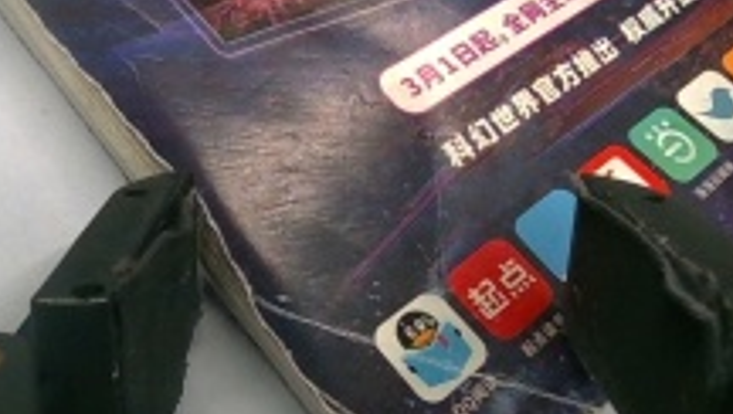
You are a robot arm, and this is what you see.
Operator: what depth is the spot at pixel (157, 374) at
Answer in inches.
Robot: About 2.9 inches.
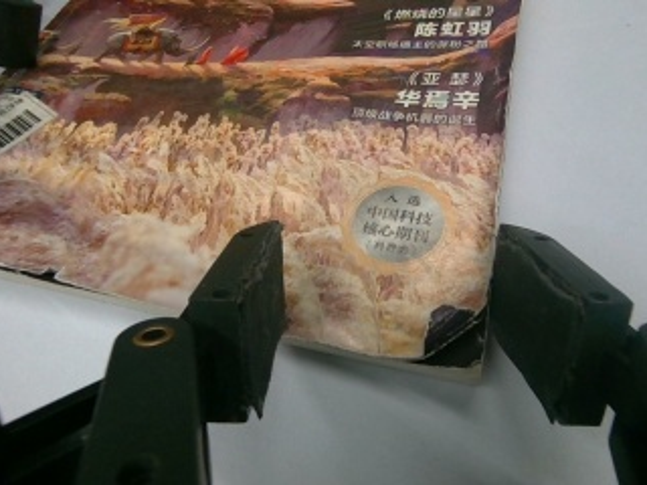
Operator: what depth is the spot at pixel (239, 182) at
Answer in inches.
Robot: About 4.8 inches.
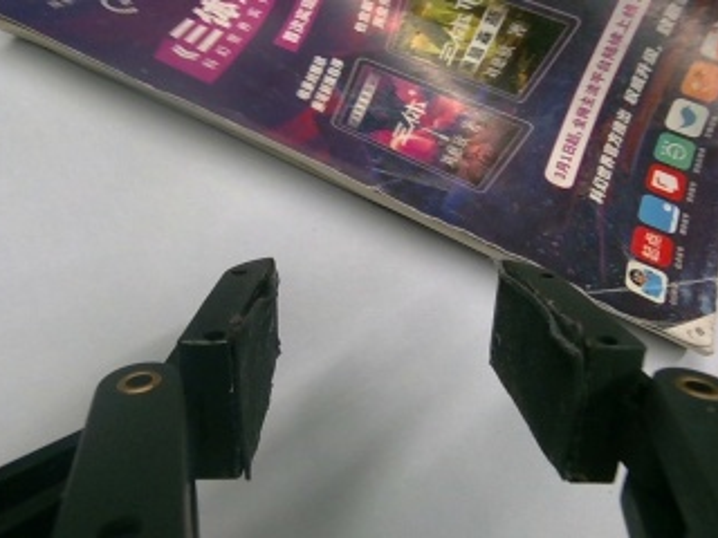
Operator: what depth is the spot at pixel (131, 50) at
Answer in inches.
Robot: About 6.8 inches.
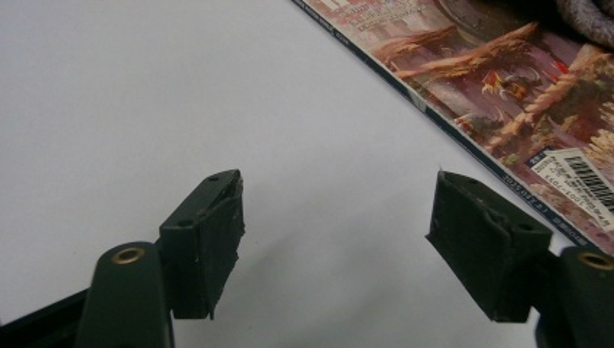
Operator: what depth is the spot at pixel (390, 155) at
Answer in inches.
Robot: About 5.8 inches.
